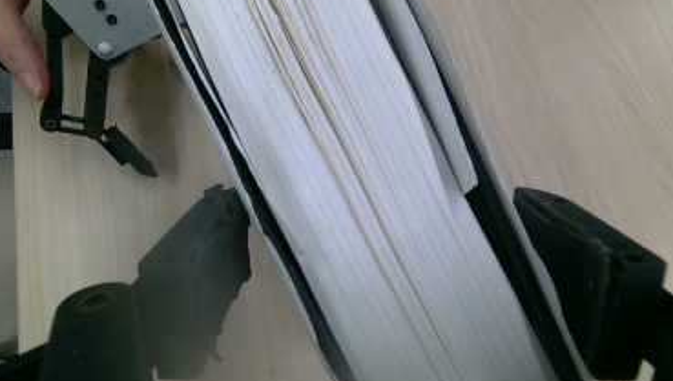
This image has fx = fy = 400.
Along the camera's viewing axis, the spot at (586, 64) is 34.4 centimeters out.
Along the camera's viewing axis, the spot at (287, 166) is 8.5 centimeters out.
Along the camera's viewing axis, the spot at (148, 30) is 21.1 centimeters out.
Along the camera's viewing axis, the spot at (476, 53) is 33.7 centimeters out.
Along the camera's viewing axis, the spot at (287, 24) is 8.5 centimeters out.
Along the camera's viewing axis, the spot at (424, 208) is 8.6 centimeters out.
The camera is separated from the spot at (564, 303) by 7.7 centimeters.
